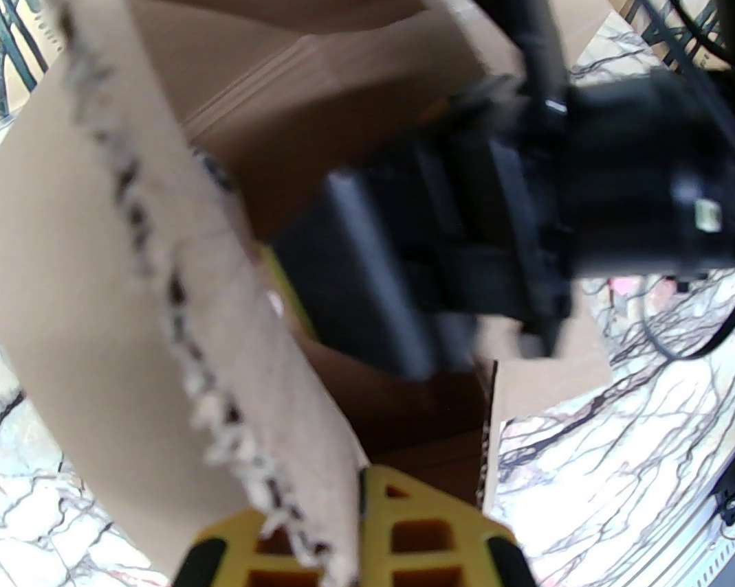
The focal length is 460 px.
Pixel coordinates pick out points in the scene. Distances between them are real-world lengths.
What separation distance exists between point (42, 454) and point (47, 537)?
7.5cm

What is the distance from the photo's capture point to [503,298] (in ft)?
0.327

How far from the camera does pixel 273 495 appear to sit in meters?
0.043

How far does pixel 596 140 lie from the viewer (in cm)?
9.4

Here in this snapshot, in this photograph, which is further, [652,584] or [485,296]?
[652,584]

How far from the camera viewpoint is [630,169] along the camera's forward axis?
90 mm

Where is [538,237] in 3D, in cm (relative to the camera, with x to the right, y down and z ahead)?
(3.6, -1.1, 9.1)

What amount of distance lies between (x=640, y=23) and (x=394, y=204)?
2.519 ft

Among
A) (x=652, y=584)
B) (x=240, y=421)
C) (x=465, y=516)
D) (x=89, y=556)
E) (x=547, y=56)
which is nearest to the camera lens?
(x=240, y=421)

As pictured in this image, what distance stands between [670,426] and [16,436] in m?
0.588

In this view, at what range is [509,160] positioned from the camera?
83 millimetres

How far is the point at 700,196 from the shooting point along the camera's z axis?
0.263 ft

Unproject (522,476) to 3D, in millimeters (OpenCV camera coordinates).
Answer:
(122, 147, 326)

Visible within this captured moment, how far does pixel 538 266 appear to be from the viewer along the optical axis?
9.3 centimetres

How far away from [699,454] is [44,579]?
621mm

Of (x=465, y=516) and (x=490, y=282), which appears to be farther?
(x=490, y=282)

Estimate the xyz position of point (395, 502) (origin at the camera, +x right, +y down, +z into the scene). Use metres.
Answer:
(0.005, 0.038, 0.076)

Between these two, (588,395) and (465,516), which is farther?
(588,395)

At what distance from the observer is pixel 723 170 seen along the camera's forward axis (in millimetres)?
75

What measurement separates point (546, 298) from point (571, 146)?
37 mm

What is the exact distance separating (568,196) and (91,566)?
1.305 feet

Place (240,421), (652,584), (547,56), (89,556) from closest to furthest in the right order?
(240,421) → (547,56) → (89,556) → (652,584)

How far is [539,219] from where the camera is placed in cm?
9.2
